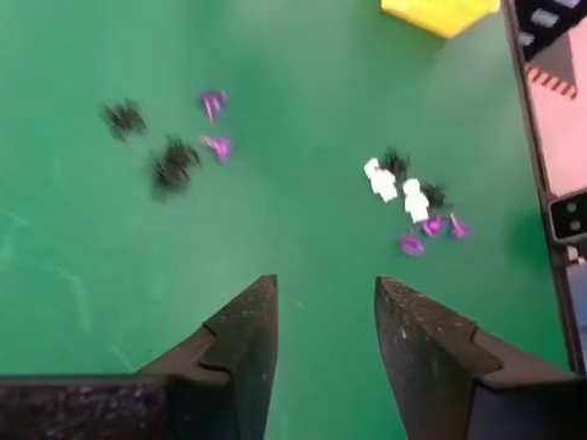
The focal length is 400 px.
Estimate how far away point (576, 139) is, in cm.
196.6
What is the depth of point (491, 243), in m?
0.362
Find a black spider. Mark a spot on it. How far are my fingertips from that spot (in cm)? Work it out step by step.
Where the fingertips would meet: pixel (328, 293), depth ~ 11.0 cm
Black spider: pixel (121, 115), depth ~ 28.3 cm
Forward = object depth - fingertip depth = 28.3 - 11.0 = 17.3 cm
Right of the fingertips ~ -13.2 cm
Down from the fingertips ~ -9.7 cm
Straight-line distance = sqrt(forward**2 + right**2 + down**2) = sqrt(17.3**2 + (-13.2)**2 + (-9.7)**2) = 23.8 cm
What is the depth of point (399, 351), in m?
0.087
